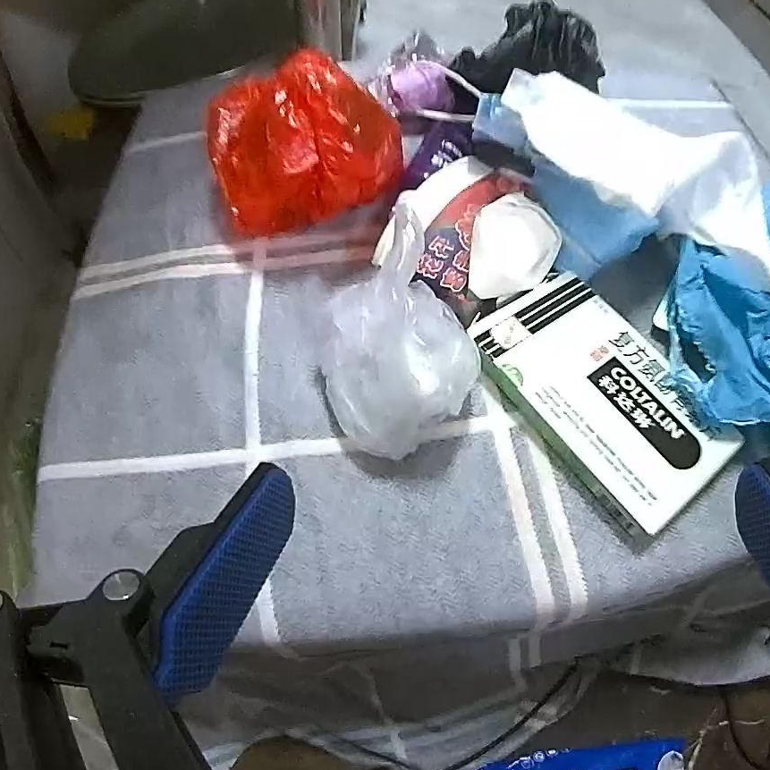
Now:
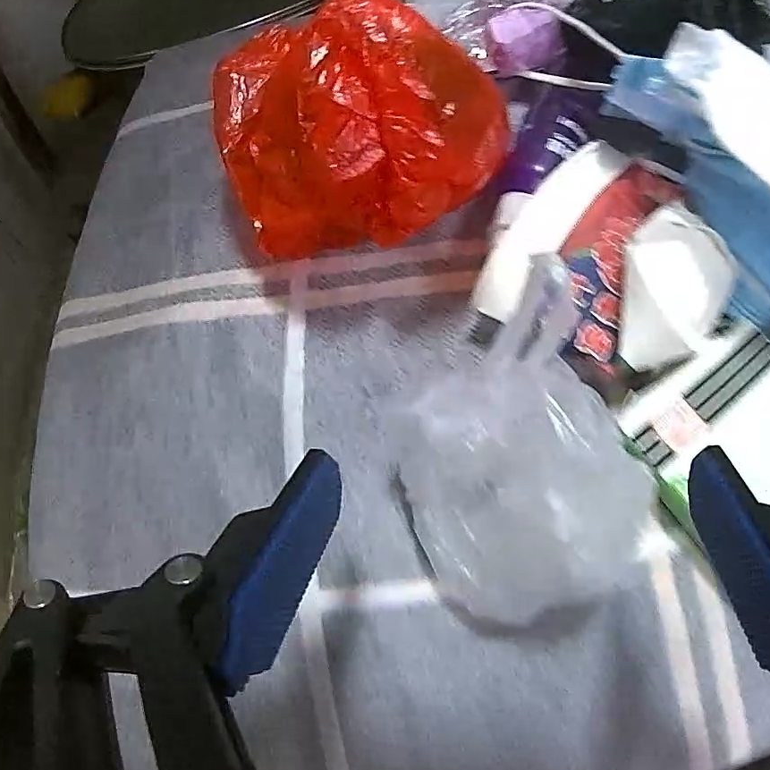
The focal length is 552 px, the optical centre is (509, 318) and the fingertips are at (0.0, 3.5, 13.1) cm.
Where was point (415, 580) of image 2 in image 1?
[327, 437]
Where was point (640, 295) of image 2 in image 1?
[481, 249]
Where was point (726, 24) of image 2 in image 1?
[562, 68]
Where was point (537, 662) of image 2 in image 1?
[410, 497]
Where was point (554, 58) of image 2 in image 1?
[445, 101]
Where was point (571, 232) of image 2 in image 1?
[440, 212]
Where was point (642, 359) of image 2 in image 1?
[485, 292]
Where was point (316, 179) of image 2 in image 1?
[275, 175]
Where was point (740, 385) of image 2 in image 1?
[558, 310]
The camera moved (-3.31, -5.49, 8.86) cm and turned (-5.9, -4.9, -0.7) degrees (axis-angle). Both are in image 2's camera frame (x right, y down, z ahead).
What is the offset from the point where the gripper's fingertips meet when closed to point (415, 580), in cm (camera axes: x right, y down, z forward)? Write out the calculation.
Match in image 1: (327, 437)
Lens distortion: too large to triangulate
Depth ≈ 16.0 cm
Right of the camera ≈ -3.0 cm
Down from the camera ≈ 8.4 cm
From the fingertips = (right, down, depth) - fingertips = (-3.0, 8.4, 16.0) - (0.0, 3.5, 13.1) = (-3.0, 4.9, 2.9) cm
Between the fingers? no
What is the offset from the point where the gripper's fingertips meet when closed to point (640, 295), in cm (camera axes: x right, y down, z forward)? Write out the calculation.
Match in image 1: (481, 249)
Lens distortion: small
Corrected for the turn = (481, 249) rotated by (5.9, 4.9, 0.7) degrees = (529, 190)
Shift in x = 529 - 640 = -111 px
Pixels from centre = 529 - 509 = 20 px
Depth = (focal length * move right - pixels from centre * move ahead) / shift = (552 * (-3.31) - 20 * 8.86) / (-111) = (-1827.12 - 177.2) / (-111) = -2004.32 / (-111) = 18.1 cm
Right of the camera = (x - centre x) * depth / focal length = (640 - 509) * 18.1 / 552 = 4.3 cm
Down from the camera = (y - centre y) * depth / focal length = (295 - 318) * 18.1 / 552 = -0.8 cm
From the fingertips = (right, down, depth) - fingertips = (4.3, -0.8, 18.1) - (0.0, 3.5, 13.1) = (4.3, -4.3, 5.0) cm
Between the fingers? no
